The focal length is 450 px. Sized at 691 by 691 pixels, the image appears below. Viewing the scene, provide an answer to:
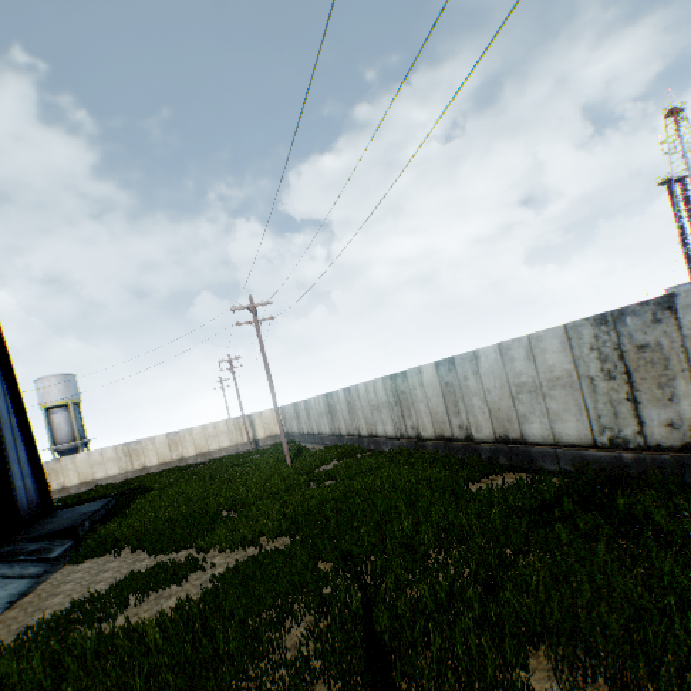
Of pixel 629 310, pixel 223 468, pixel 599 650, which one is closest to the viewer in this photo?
pixel 599 650

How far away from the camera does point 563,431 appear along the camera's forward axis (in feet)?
37.4

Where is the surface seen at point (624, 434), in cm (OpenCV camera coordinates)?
(590, 195, 984)

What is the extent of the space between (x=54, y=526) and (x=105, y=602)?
40.3 feet

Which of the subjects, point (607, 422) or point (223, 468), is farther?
point (223, 468)

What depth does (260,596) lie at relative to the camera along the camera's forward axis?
7.66m

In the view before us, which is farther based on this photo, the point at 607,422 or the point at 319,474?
the point at 319,474

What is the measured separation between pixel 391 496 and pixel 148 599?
6.47 metres

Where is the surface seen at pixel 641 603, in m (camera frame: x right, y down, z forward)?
(3.38, 2.97, 5.12)

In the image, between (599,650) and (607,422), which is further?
(607,422)

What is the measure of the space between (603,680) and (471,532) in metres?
4.24

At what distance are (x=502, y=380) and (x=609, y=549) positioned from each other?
689 cm

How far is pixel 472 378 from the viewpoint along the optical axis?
14.6 meters

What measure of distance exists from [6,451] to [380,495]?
19361 mm

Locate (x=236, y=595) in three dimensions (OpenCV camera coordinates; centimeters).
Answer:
(-192, 442, 754)

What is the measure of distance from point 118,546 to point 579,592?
14328mm

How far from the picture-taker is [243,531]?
1177cm

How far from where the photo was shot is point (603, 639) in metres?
4.62

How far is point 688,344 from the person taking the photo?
843 centimetres

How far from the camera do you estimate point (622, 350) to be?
9652 mm

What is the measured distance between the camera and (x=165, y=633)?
680 centimetres

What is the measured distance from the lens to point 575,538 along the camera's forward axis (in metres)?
7.34

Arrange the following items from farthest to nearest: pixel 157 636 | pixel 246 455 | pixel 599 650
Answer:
pixel 246 455 → pixel 157 636 → pixel 599 650
